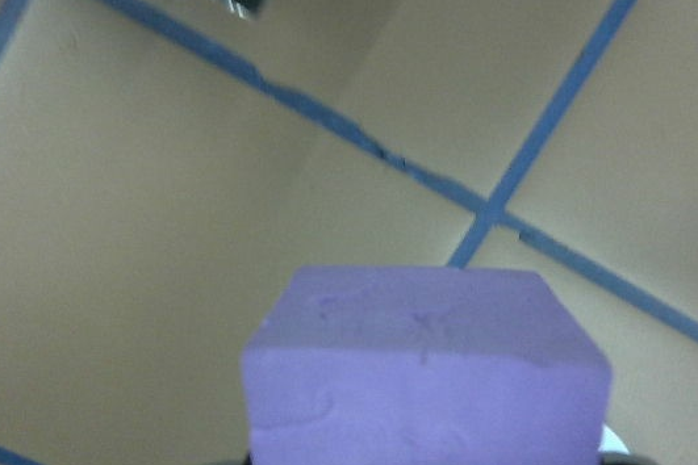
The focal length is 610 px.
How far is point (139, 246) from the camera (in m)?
0.301
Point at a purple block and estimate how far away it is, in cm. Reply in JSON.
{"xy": [412, 390], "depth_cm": 10.0}
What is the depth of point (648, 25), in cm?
30.1
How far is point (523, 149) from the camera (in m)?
0.309
